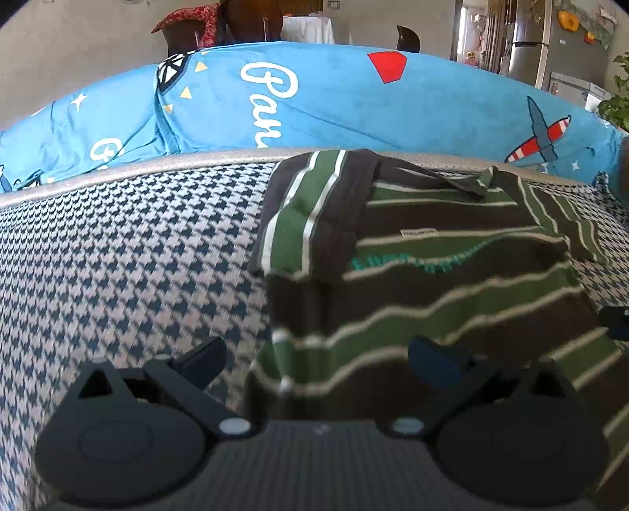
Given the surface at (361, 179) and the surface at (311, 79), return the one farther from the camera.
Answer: Farther: the surface at (311, 79)
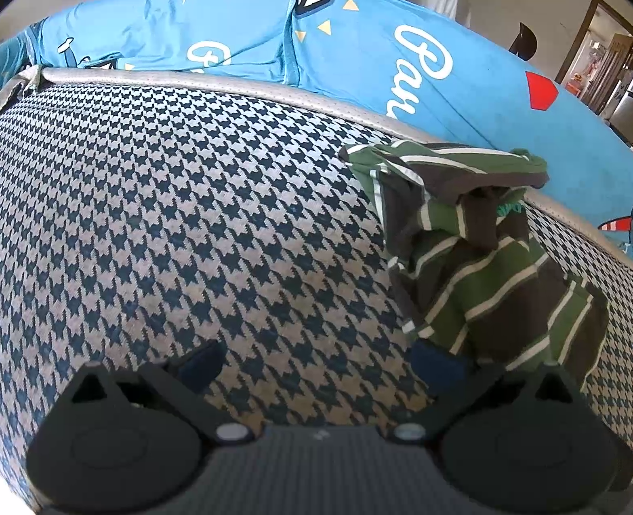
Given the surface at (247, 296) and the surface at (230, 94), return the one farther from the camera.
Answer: Farther: the surface at (230, 94)
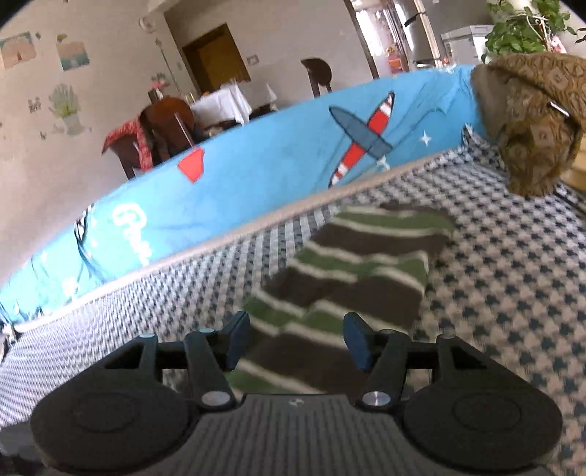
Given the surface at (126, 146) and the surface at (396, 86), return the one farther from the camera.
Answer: Farther: the surface at (126, 146)
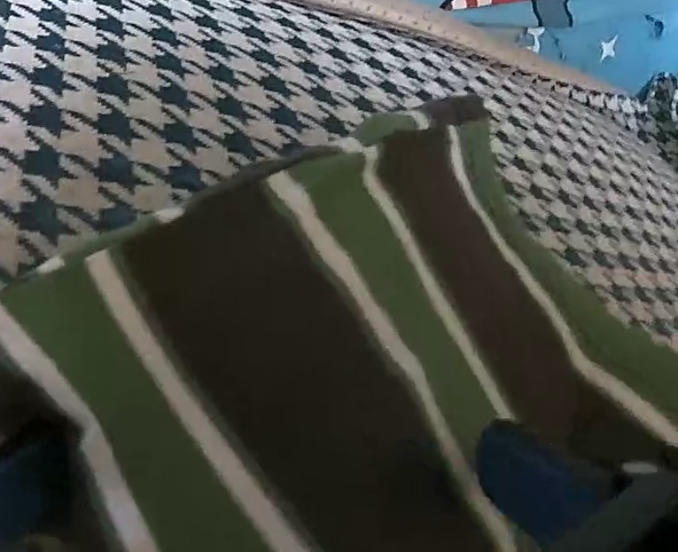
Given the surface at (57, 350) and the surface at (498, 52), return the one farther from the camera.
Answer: Farther: the surface at (498, 52)
